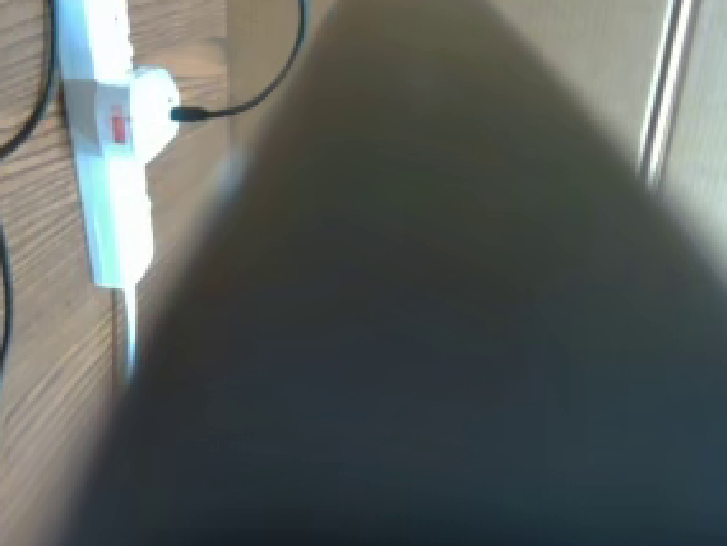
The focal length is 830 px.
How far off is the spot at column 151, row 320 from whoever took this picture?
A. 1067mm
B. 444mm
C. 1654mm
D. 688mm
D
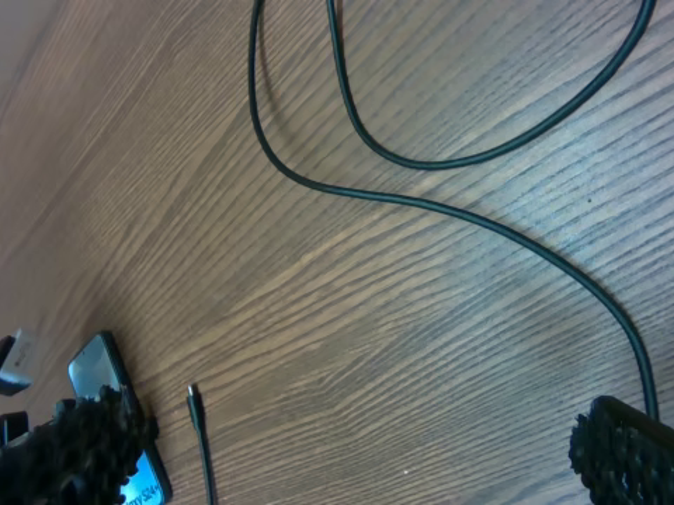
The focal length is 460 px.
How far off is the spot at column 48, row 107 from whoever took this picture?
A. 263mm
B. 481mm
B
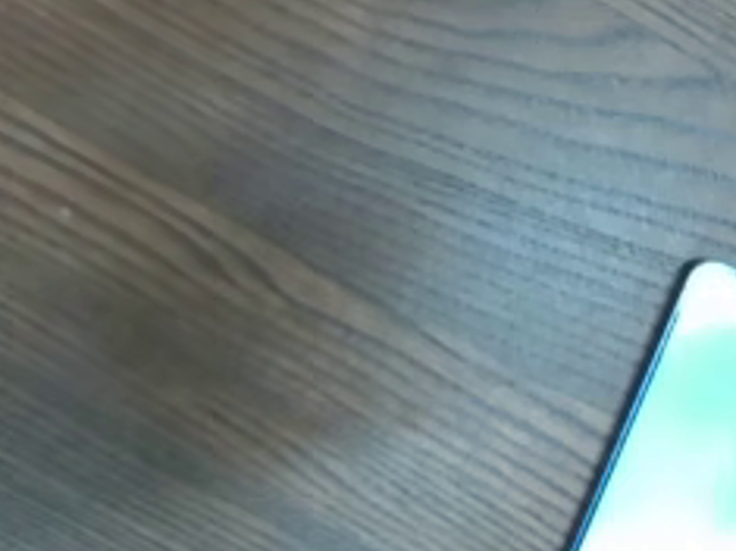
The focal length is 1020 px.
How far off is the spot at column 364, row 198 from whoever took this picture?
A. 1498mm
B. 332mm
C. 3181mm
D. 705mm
B
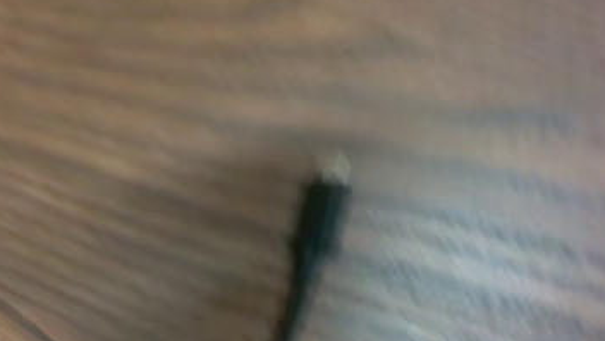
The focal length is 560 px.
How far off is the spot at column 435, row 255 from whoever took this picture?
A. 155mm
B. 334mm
A
